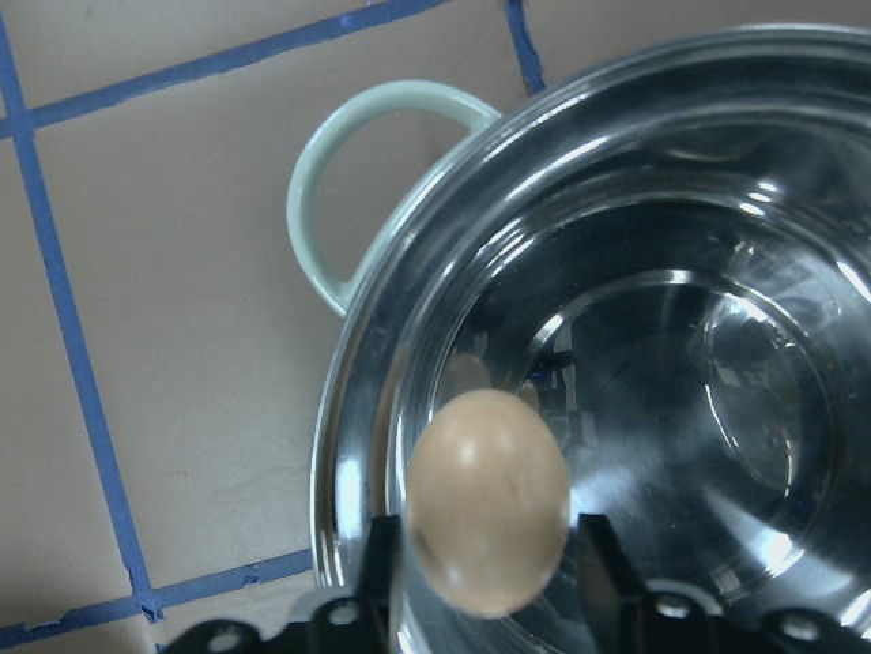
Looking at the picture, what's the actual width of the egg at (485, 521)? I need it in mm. Around 40 mm
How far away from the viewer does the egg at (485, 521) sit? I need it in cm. Around 14.5 cm
